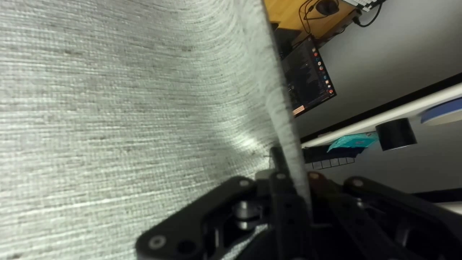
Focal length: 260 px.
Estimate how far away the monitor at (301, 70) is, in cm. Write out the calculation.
Real size ≈ 31.1 cm
Opposite edges: (293, 49), (316, 106)
Apparent size = sqrt((316 - 293)^2 + (106 - 49)^2) = 61 px
Distance from the camera = focal length * real size / apparent size = 260 * 31.1 / 61 = 132.6 cm
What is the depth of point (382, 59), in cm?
127.3
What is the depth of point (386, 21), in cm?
124.4
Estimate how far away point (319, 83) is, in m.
1.20
